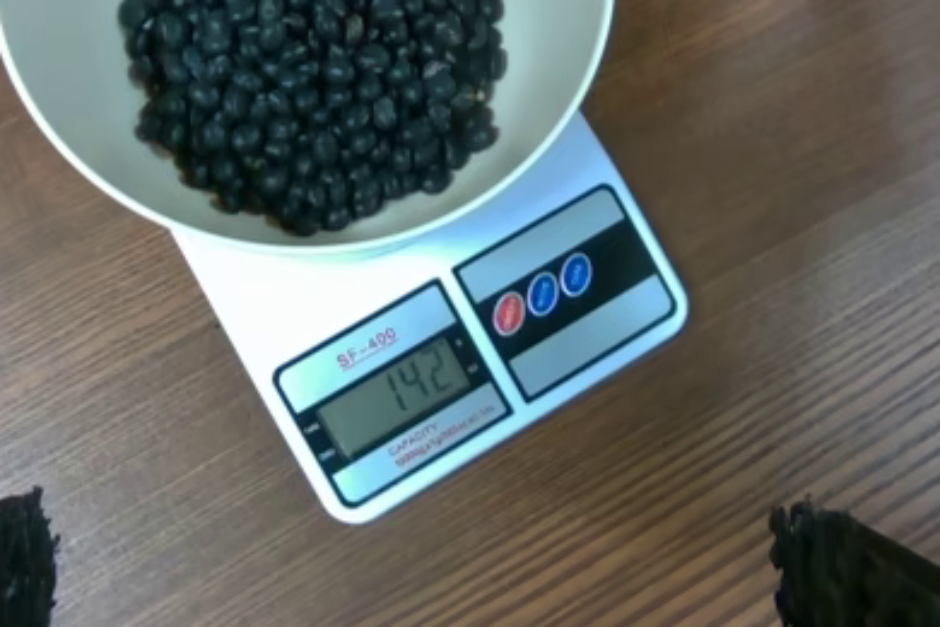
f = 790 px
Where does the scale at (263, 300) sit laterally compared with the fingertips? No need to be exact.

Estimate: 6 cm left.

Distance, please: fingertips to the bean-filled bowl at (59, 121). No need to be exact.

16 cm in a straight line.

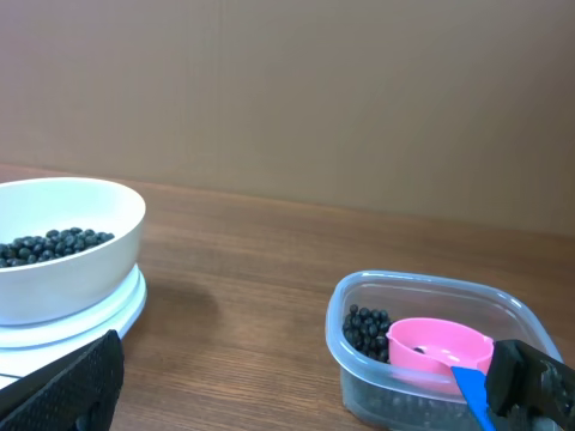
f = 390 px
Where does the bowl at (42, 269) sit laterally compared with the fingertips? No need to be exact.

Estimate: 18 cm left.

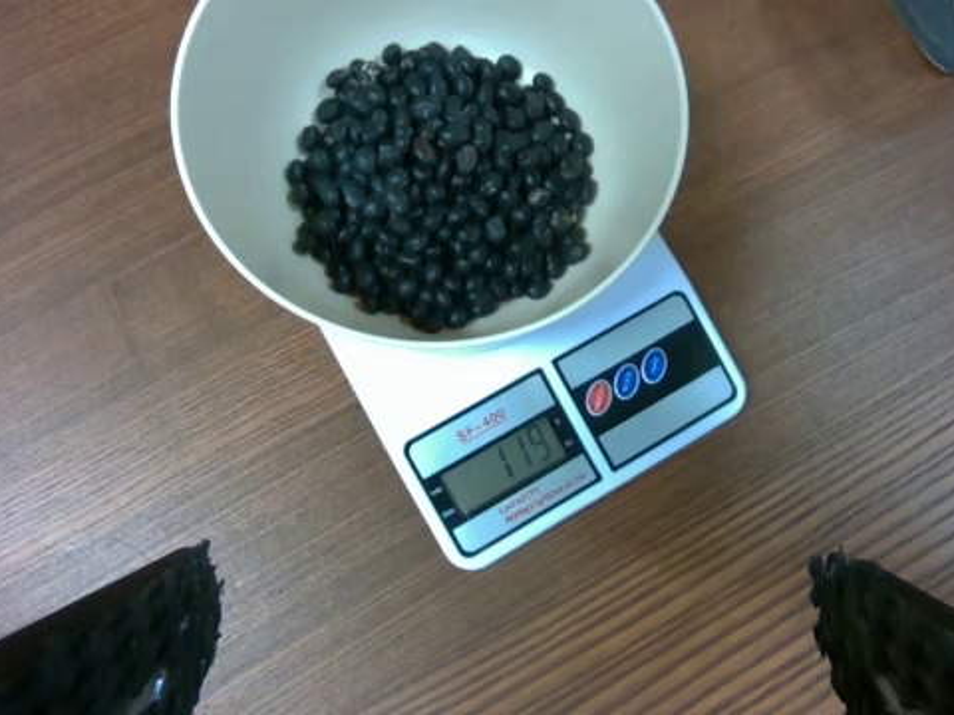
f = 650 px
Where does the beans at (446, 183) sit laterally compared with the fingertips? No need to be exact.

Estimate: 3 cm left.

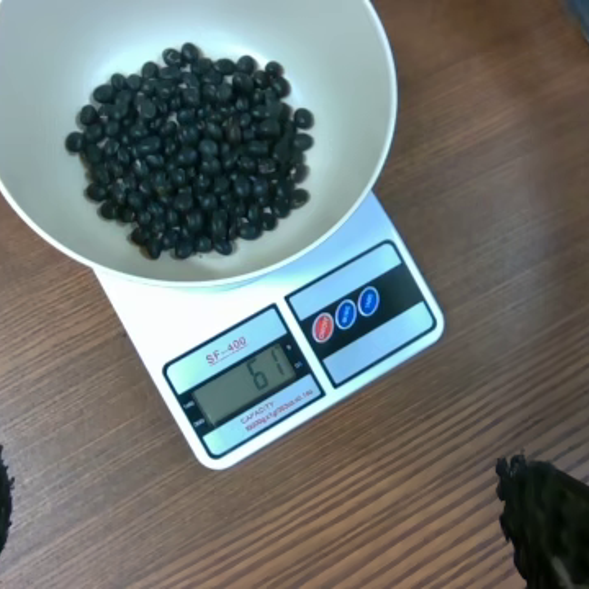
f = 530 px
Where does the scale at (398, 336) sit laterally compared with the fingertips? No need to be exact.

Estimate: 7 cm right.

